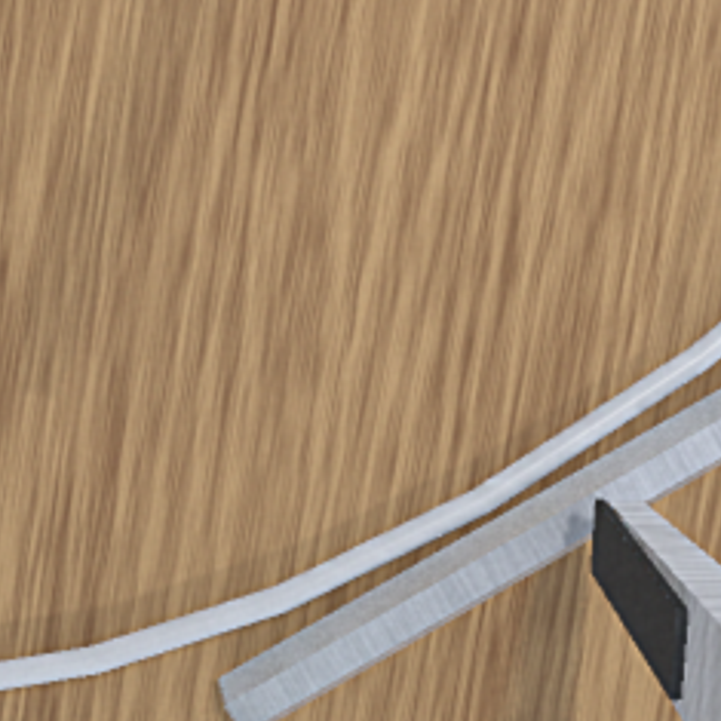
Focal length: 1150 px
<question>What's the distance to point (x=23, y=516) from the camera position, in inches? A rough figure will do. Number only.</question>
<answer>6</answer>
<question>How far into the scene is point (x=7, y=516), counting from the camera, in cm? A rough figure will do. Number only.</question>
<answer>15</answer>
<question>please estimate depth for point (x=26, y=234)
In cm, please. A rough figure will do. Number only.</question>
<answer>14</answer>
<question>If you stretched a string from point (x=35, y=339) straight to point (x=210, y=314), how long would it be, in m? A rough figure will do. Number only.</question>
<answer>0.02</answer>
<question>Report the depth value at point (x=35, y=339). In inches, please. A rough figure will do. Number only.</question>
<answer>6</answer>
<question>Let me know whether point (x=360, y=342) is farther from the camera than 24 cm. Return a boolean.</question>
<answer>false</answer>
